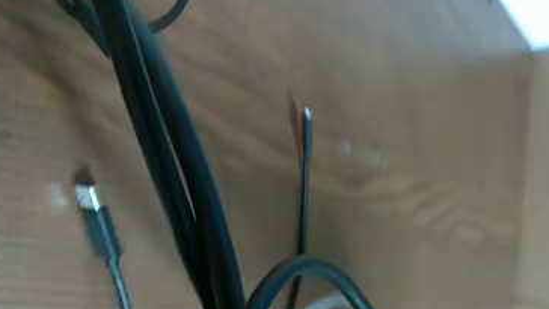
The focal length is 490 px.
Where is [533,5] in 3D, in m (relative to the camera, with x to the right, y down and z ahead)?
(0.365, -0.212, 0.737)

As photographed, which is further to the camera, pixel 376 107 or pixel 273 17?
pixel 376 107

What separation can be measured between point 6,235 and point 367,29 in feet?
1.141

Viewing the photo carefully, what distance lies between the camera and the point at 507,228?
2.552ft

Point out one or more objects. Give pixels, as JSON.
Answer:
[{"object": "black cables", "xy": [148, 118]}]

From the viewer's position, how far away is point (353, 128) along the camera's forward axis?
42.9 cm

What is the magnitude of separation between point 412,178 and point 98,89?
14.44 inches

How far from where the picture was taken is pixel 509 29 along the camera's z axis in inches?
30.93

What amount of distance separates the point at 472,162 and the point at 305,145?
1.219 ft

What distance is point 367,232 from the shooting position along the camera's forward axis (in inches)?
17.61

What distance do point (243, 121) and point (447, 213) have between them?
362 mm

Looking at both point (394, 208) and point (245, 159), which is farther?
point (394, 208)

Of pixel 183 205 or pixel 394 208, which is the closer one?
pixel 183 205

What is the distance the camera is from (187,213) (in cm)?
8.1

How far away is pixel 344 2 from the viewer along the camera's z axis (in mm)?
418

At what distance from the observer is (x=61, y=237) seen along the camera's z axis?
0.221 metres

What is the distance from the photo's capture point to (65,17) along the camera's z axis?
22.4 centimetres

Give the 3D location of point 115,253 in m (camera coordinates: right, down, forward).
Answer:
(-0.081, 0.051, 0.241)
